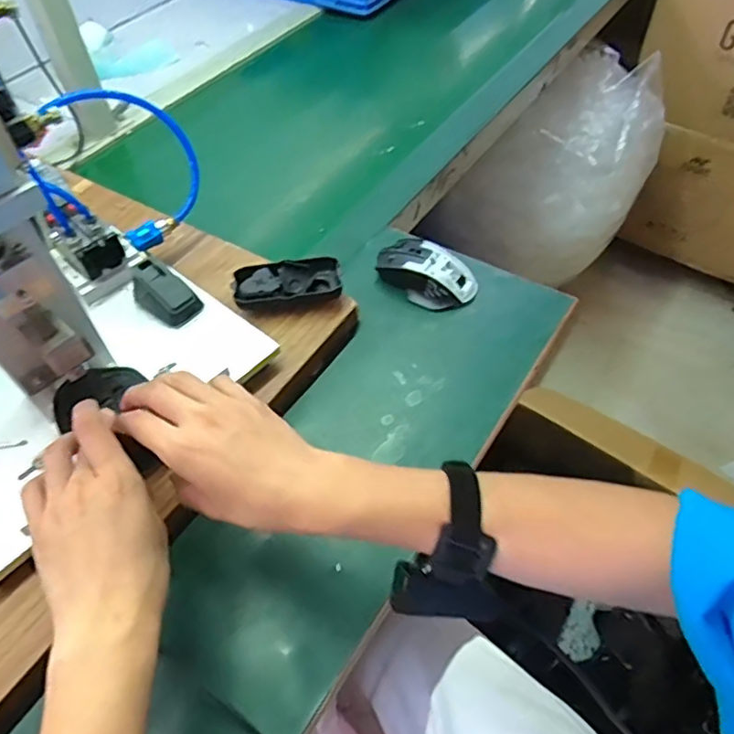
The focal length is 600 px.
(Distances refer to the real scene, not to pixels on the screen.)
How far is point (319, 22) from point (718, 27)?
796 mm

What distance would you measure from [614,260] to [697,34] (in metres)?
0.621

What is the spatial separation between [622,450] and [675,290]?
967 mm

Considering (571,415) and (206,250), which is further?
(571,415)

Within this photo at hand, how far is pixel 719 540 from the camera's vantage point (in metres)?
0.322

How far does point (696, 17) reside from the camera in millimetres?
1230

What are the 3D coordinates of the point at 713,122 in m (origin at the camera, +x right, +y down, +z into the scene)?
(0.819, -0.577, 1.408)

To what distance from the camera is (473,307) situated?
0.652 m

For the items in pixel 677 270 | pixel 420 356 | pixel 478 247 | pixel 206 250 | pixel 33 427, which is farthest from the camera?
pixel 677 270

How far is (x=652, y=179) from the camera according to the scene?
1.562 meters

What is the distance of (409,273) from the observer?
2.104 feet

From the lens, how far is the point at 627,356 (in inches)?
65.45

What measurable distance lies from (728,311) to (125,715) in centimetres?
181.8

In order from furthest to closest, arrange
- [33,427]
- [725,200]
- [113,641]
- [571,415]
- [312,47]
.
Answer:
[725,200] → [312,47] → [571,415] → [33,427] → [113,641]

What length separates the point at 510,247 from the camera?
4.104ft

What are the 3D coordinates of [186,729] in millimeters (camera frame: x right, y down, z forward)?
(-124, 249, 406)

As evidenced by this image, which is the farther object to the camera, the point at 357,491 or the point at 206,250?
the point at 206,250

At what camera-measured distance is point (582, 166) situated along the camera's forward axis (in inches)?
43.12

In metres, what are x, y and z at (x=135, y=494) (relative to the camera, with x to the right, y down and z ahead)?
(-0.146, 0.080, 0.376)

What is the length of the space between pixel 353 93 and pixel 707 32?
745 mm

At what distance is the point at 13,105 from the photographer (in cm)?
94.6

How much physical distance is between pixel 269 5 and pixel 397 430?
3.187 feet

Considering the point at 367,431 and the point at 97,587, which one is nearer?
the point at 97,587
